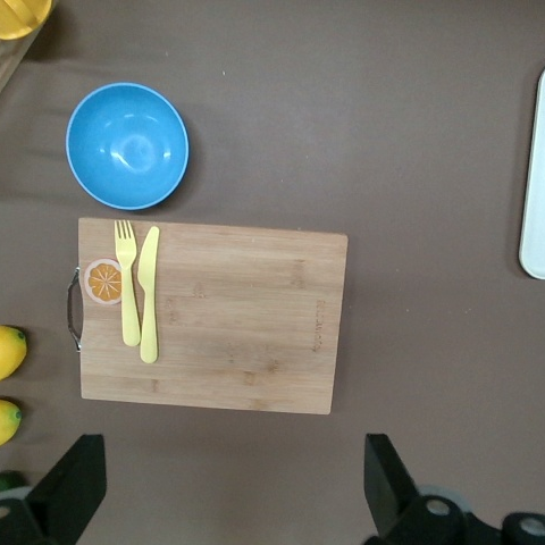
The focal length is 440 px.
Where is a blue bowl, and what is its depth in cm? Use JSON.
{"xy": [127, 144], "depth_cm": 51.1}
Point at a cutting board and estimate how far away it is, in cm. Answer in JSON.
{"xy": [251, 298], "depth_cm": 54.9}
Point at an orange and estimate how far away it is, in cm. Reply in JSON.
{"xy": [102, 278], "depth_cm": 54.1}
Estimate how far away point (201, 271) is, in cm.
54.3
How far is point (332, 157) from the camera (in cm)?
52.9
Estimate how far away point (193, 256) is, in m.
0.540
